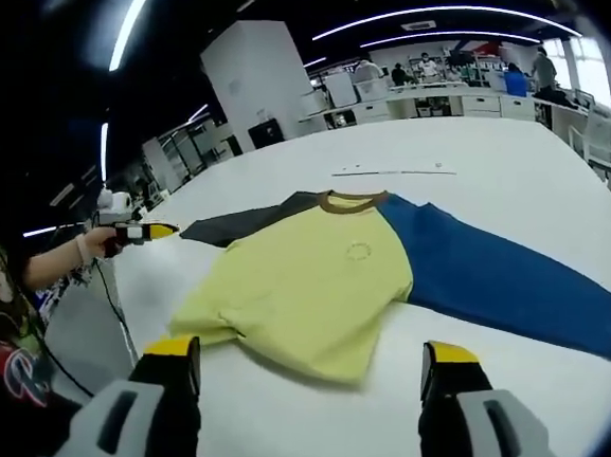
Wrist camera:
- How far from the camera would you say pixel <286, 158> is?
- 89.7 cm
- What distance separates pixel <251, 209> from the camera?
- 54.8 cm
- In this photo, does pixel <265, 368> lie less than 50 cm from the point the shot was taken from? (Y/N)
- Y
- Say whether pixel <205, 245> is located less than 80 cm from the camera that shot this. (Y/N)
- Y
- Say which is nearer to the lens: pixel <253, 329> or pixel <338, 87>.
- pixel <253, 329>
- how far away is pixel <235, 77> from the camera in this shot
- 249.1 cm
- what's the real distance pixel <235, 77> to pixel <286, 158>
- 258.3 cm
